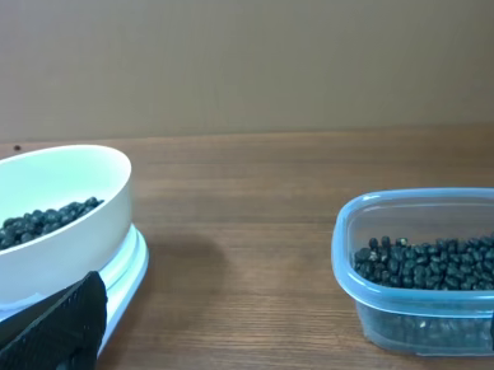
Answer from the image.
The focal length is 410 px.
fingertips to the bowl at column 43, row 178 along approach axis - 27.3 centimeters
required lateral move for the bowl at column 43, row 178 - Left
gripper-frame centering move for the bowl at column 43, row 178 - Left by 25.4 centimeters, down by 11.7 centimeters
